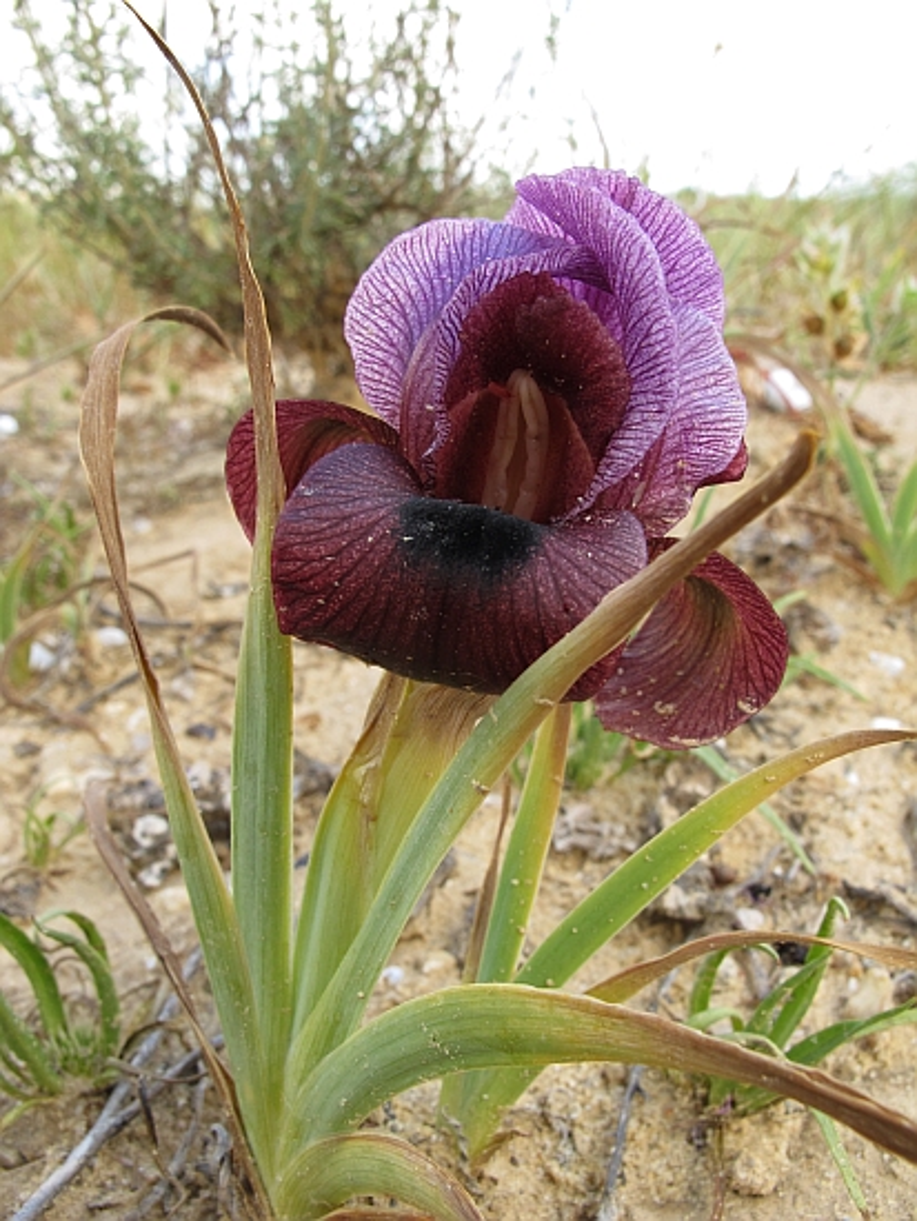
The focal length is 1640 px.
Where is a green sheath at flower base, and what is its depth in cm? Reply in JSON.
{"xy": [374, 818], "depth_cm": 29.1}
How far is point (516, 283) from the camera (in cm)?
26.6
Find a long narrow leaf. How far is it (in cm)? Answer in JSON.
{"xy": [258, 684], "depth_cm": 28.4}
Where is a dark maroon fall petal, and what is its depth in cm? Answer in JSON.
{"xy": [438, 573], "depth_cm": 24.7}
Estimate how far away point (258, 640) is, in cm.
28.1
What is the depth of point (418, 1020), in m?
0.26
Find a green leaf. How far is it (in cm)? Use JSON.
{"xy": [502, 753], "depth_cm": 25.7}
